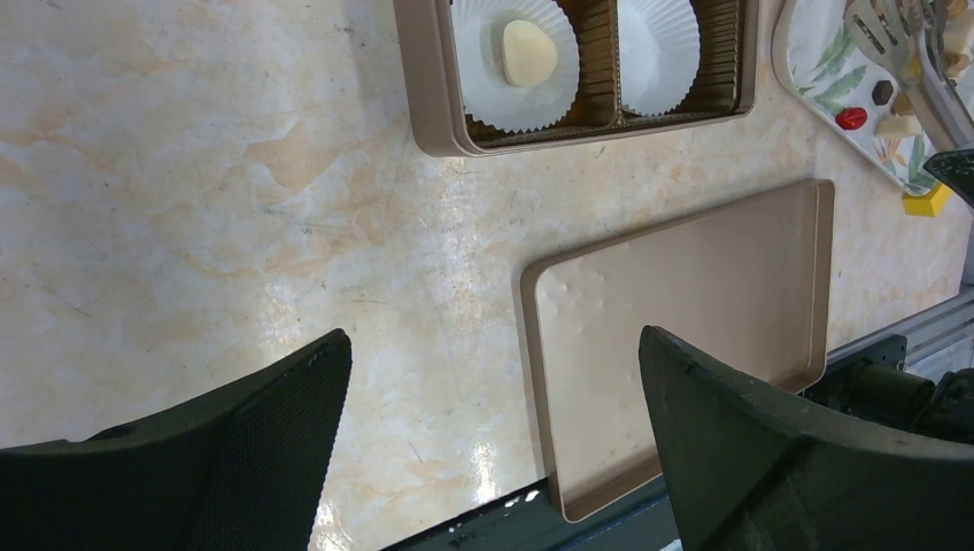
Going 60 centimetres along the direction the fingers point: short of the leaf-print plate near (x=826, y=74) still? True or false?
false
